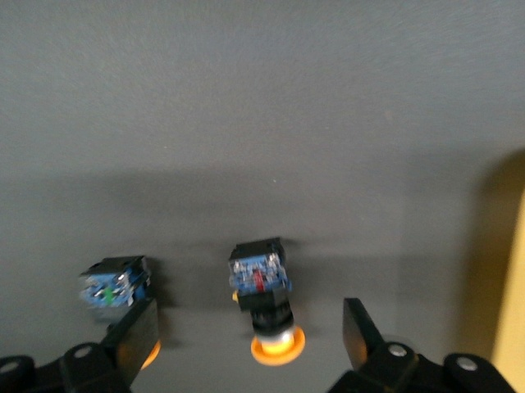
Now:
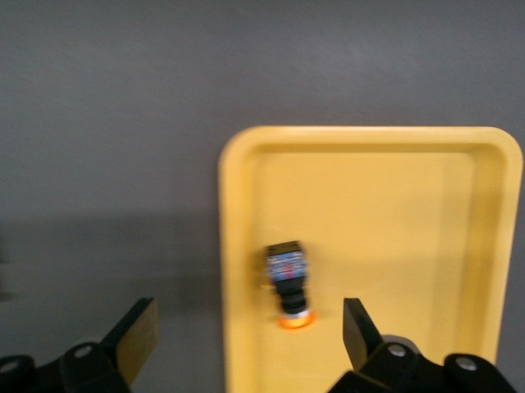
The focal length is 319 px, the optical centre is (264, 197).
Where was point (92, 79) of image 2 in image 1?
[305, 68]
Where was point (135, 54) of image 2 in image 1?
[372, 27]
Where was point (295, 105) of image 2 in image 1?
out of view
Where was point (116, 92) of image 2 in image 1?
[339, 85]
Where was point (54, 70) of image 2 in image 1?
[253, 58]
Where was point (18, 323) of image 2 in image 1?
[191, 372]
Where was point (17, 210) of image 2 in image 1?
[195, 245]
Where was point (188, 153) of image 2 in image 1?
[432, 170]
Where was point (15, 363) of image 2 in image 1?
on the gripper
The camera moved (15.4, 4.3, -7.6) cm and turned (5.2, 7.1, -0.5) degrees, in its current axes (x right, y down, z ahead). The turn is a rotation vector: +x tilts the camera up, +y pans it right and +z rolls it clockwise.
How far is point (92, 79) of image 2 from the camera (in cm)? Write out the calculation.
Match in image 1: (305, 68)
Lens distortion: small
With the camera's turn undone = (305, 68) rotated by (-5.2, -7.1, 0.5) degrees = (266, 102)
Shift in x = 266 − 92 = 174 px
Pixels from centre = 266 − 264 = 2 px
Depth = (focal length × move right − pixels from centre × move ahead) ÷ shift = (319 × 15.4 − 2 × (-7.6)) ÷ 174 = (4912.6 − (-15.2)) ÷ 174 = 4927.8 ÷ 174 = 28.3 cm
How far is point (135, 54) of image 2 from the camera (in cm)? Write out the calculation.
Match in image 1: (372, 27)
Lens distortion: small
With the camera's turn undone = (372, 27) rotated by (-5.2, -7.1, 0.5) degrees = (327, 68)
Shift in x = 327 − 135 = 192 px
Pixels from centre = 327 − 264 = 63 px
Depth = (focal length × move right − pixels from centre × move ahead) ÷ shift = (319 × 15.4 − 63 × (-7.6)) ÷ 192 = (4912.6 − (-478.8)) ÷ 192 = 5391.4 ÷ 192 = 28.1 cm
